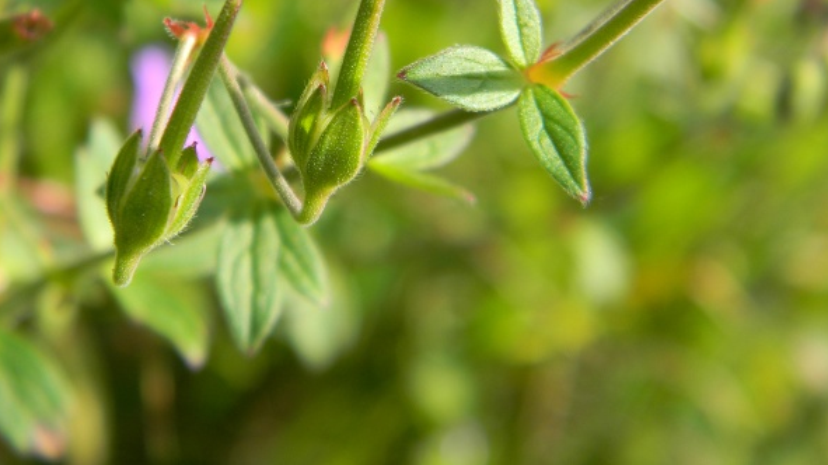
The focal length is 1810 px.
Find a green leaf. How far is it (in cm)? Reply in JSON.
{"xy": [250, 278], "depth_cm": 13.8}
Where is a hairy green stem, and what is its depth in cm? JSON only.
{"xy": [636, 7], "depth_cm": 12.4}
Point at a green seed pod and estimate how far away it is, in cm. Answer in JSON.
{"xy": [142, 217], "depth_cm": 11.8}
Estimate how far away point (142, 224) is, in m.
0.118
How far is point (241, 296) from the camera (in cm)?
13.8
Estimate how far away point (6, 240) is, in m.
0.172
